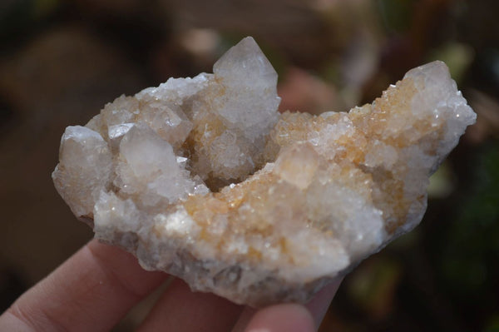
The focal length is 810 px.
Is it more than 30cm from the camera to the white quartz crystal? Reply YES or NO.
NO

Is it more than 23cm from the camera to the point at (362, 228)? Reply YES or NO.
NO

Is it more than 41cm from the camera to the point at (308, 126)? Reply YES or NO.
NO

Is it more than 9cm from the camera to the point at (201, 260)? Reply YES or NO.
YES

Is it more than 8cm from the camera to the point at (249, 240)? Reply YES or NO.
YES

